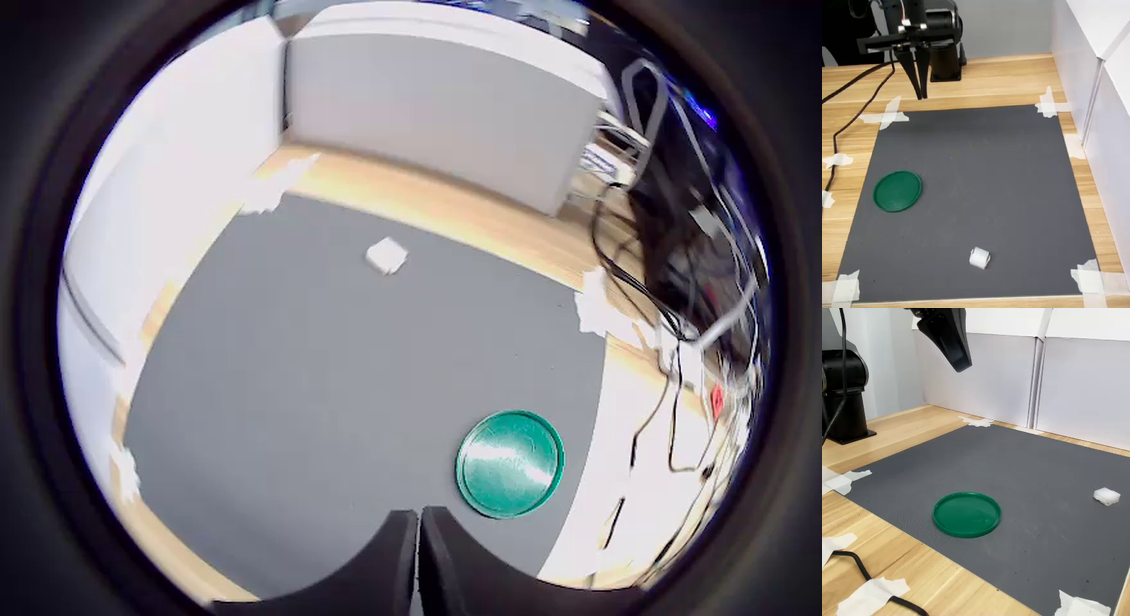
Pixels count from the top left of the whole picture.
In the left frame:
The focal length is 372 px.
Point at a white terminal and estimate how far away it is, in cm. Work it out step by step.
Location: (387, 256)
Edges: (374, 268), (398, 243)
Size in the image = sqrt((398 - 374)^2 + (268 - 243)^2) = 35 px
True size: about 3.0 cm
Depth = focal length * true size / size in the image = 372 * 3.0 / 35 = 31.9 cm
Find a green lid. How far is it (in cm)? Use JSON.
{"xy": [510, 462], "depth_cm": 23.7}
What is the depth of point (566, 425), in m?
0.258
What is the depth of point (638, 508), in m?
0.216
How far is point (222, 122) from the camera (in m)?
0.253
